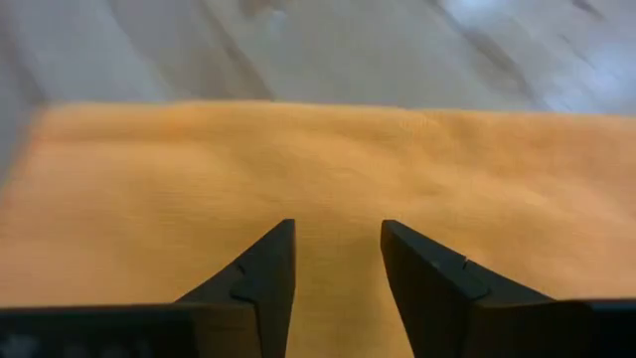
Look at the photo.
**Question:** Depth reading at the spot at (118, 230)? Measure in m. Number only.
**Answer:** 0.125

**Question:** Identify whichever of the orange towel at (328, 160) and the spot at (472, 59) lies farther from the camera.
**Answer:** spot at (472, 59)

**Question:** If I'm looking through this camera, how far away is the spot at (39, 65)? Measure in m. Number only.
**Answer:** 0.156

**Question:** Judging from the image, how far is the orange towel at (328, 160) from the spot at (18, 124)? Measure in m. Number only.
**Answer:** 0.142

**Question:** For this image, determine the depth of the spot at (349, 339). Measure in m. Number only.
**Answer:** 0.115

